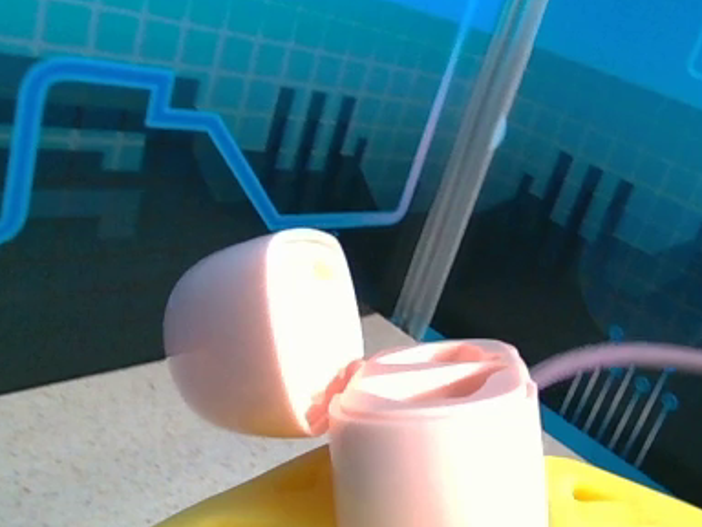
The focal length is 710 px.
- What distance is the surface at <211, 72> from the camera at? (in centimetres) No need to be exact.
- 64 cm
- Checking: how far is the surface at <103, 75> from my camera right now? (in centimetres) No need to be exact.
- 58 cm
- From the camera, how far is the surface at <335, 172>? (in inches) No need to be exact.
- 32 in
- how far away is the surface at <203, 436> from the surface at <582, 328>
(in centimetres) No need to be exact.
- 46 cm
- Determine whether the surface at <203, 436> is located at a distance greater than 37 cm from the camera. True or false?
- true
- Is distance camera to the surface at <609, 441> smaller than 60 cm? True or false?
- false
